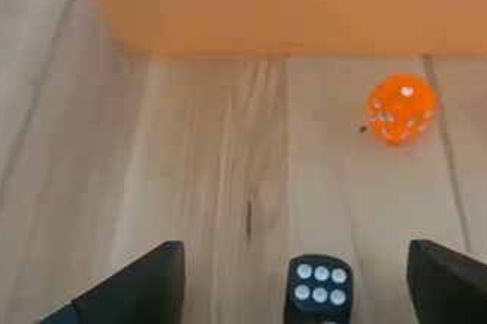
If the tiny black die at (317, 294) and the tiny orange die at (401, 108) swapped places, which way would the tiny black die at (317, 294) have to move across the image, right or left?
right

Would a gripper moving from the tiny black die at (317, 294) to the tiny orange die at (401, 108) need to go leftward in the frame?
no

